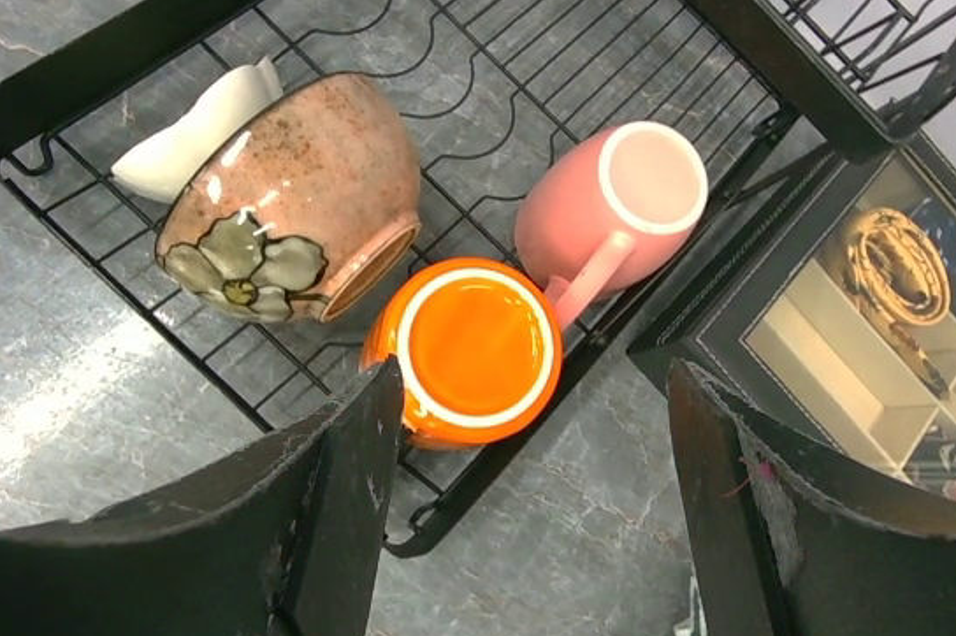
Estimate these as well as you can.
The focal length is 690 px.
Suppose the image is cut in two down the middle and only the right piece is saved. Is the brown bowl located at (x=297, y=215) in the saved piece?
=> No.
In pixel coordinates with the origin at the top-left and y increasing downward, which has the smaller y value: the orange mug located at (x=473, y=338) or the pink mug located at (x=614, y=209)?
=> The pink mug.
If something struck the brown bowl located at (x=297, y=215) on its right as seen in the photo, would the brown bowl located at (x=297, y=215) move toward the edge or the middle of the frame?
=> The edge.
